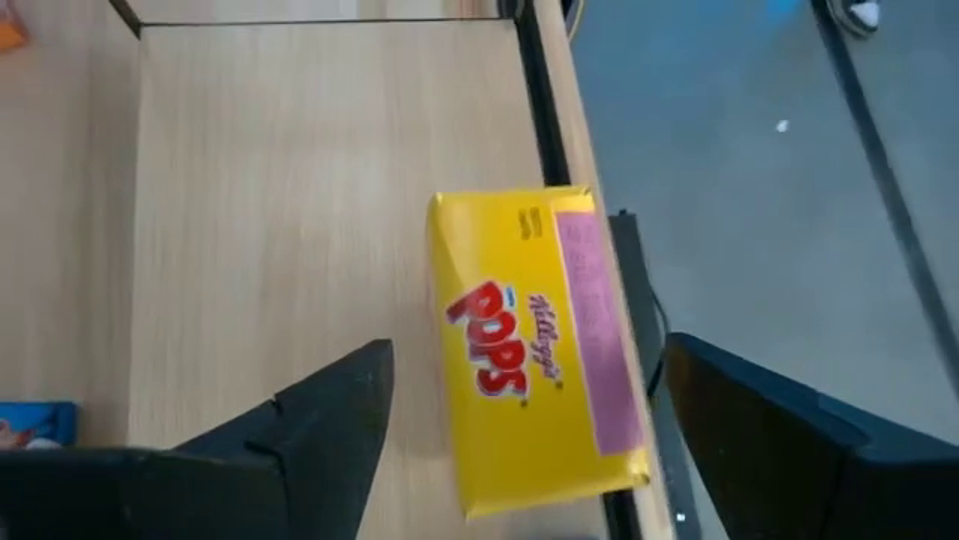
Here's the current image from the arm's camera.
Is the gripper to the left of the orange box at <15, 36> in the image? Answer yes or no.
no
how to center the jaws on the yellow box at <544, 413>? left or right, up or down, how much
0.2 cm right; 0.9 cm down
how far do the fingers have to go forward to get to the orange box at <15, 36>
around 21.1 cm
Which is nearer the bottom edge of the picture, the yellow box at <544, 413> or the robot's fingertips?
the yellow box at <544, 413>
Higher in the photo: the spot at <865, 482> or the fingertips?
the fingertips
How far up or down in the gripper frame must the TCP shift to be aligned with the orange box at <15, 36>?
8.4 cm up
